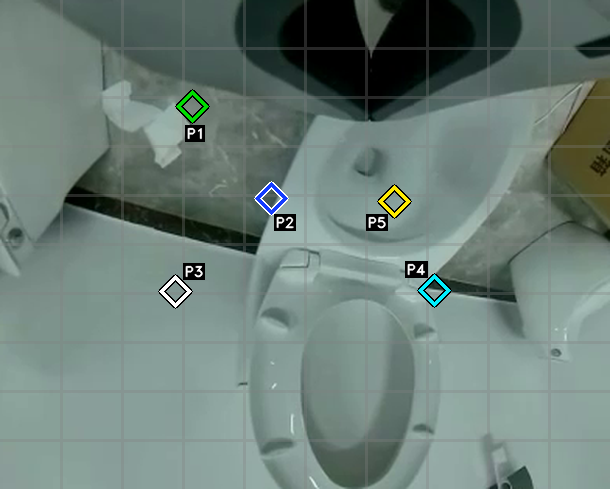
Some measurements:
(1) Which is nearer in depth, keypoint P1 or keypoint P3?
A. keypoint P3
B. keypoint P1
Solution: B
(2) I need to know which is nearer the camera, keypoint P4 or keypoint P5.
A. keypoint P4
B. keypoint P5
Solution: B
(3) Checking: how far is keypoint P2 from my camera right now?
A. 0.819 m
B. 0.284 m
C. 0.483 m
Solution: A
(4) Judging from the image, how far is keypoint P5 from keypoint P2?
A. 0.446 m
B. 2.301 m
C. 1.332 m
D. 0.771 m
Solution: A
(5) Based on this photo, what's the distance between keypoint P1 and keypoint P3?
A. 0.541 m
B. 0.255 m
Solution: A
